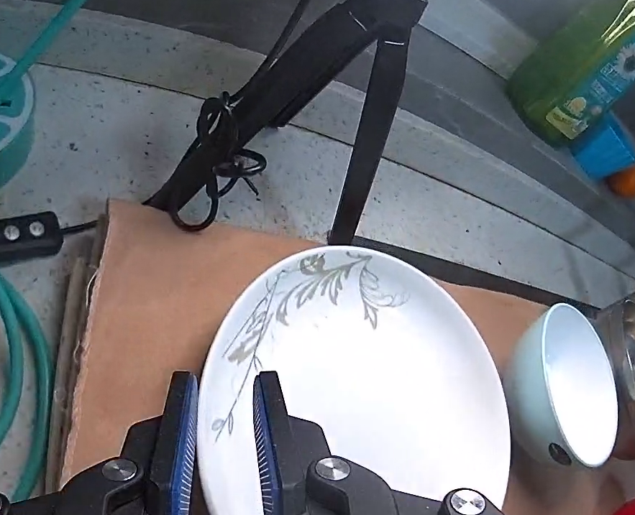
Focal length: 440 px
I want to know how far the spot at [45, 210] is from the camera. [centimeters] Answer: 21.0 centimeters.
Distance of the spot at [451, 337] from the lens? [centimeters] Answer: 23.5 centimeters.
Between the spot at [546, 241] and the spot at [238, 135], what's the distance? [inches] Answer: 18.1 inches.
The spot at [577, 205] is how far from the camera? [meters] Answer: 0.499 meters.
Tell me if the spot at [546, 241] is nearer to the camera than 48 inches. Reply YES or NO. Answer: YES.
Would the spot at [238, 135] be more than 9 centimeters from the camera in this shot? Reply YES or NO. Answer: YES.
